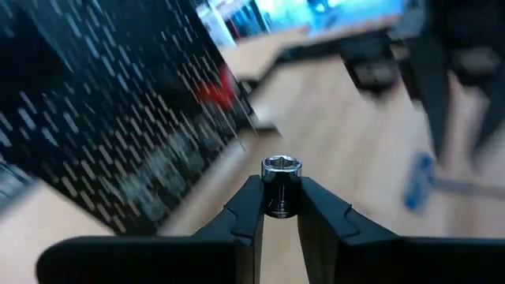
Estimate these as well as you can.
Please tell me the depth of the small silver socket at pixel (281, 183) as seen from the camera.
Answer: 9.5 cm.
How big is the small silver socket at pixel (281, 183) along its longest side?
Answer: 2.4 cm.
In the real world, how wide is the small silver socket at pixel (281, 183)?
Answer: 1.2 cm.
